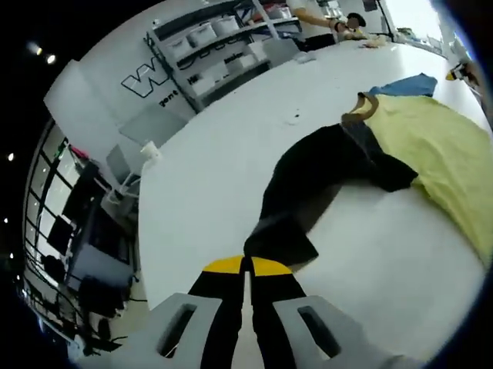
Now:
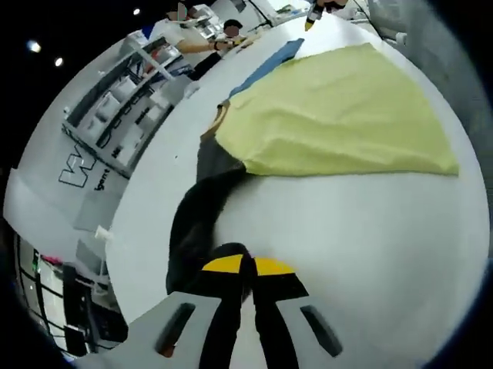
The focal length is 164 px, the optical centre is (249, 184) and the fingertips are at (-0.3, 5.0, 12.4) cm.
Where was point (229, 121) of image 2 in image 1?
[381, 119]
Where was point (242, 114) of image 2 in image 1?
[393, 121]
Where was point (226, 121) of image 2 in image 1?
[377, 117]
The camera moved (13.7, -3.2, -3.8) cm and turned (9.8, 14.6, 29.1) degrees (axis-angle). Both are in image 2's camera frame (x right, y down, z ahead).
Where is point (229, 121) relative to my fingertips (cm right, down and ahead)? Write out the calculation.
In image 1: (381, 119)
Lens distortion: too large to triangulate
Depth ~ 30.5 cm
Right of the camera ~ -3.9 cm
Down from the camera ~ -12.5 cm
From the fingertips = (right, down, depth) - fingertips = (-3.9, -12.5, 30.5) - (-0.3, 5.0, 12.4) = (-3.6, -17.5, 18.1) cm
Between the fingers? no
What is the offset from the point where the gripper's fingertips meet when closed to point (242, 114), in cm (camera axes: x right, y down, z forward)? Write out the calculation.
In image 1: (393, 121)
Lens distortion: too large to triangulate
Depth ~ 29.7 cm
Right of the camera ~ -1.4 cm
Down from the camera ~ -13.6 cm
From the fingertips = (right, down, depth) - fingertips = (-1.4, -13.6, 29.7) - (-0.3, 5.0, 12.4) = (-1.1, -18.6, 17.3) cm
Between the fingers? no
